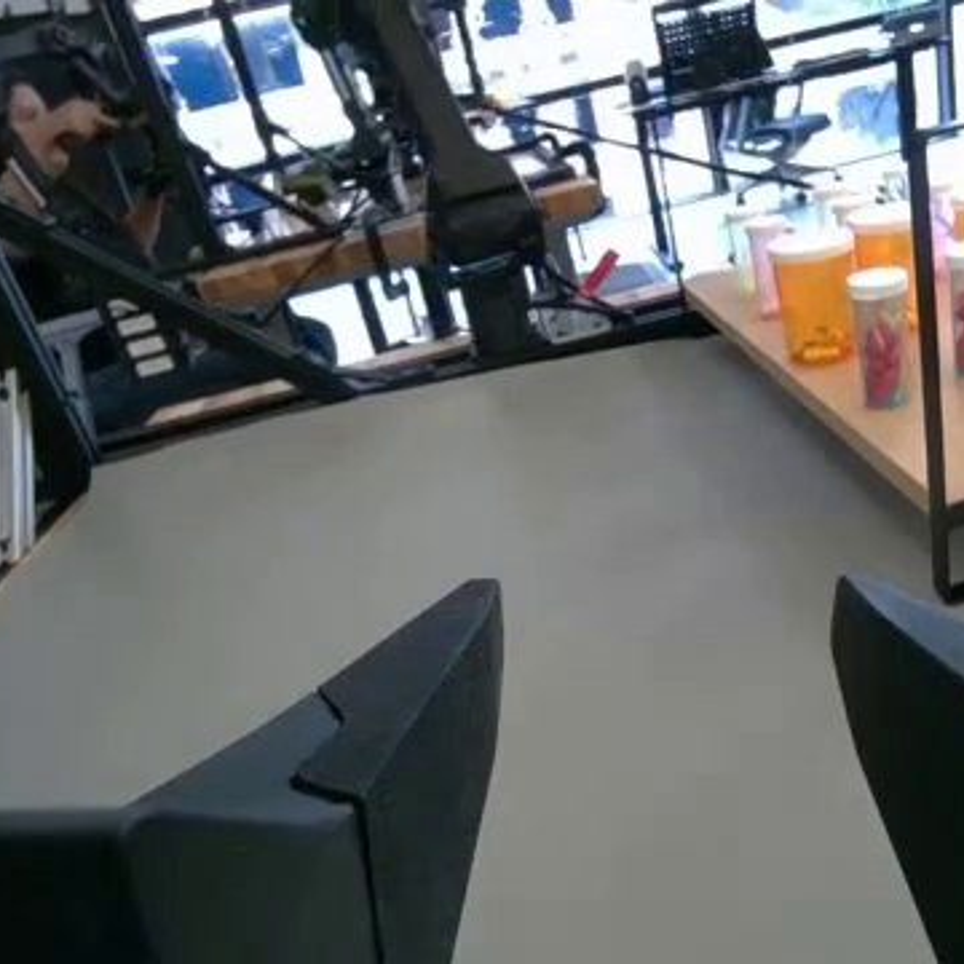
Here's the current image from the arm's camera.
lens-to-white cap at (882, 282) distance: 40.7 cm
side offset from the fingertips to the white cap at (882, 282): right by 12.3 cm
